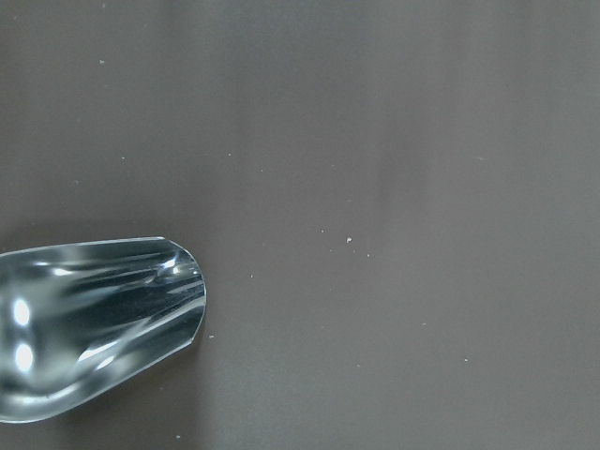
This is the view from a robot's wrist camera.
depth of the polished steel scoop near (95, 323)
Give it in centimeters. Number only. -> 27.6
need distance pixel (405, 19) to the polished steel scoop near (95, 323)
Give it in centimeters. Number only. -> 29.3
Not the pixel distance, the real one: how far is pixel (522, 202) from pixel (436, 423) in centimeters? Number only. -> 17.3
